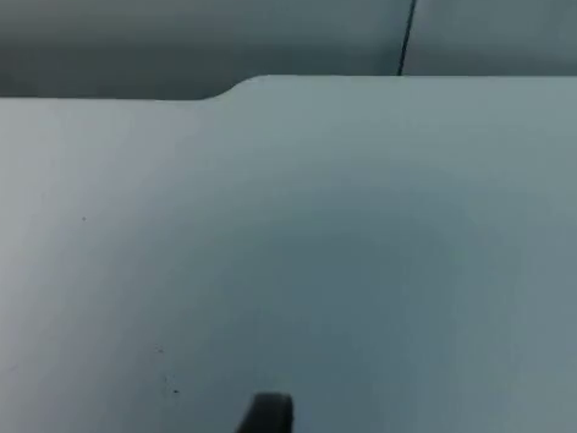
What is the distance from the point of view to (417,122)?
60.7 cm

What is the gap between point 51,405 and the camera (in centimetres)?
47.3

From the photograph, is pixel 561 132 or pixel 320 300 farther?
pixel 561 132

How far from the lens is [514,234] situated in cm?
54.3

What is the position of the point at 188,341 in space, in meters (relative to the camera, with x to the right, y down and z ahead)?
(-0.066, 0.084, 0.497)

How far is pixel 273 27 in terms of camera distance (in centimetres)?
63.2

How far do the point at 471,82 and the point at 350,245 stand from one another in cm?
19.6

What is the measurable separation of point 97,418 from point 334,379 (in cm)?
15.1

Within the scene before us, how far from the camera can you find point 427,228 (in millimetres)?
548

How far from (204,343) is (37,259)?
0.138 meters

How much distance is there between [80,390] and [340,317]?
0.577 ft

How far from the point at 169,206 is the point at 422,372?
0.223 m

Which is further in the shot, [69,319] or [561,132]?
[561,132]

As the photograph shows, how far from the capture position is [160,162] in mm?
585

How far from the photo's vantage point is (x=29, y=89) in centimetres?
70.1

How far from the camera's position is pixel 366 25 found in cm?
62.7

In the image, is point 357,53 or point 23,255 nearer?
point 23,255

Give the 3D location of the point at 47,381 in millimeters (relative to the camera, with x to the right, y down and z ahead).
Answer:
(-155, 106, 482)

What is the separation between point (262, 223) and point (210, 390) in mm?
134

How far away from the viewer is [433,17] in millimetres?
618

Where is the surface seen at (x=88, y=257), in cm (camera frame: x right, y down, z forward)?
(-14.2, 2.9, 53.6)
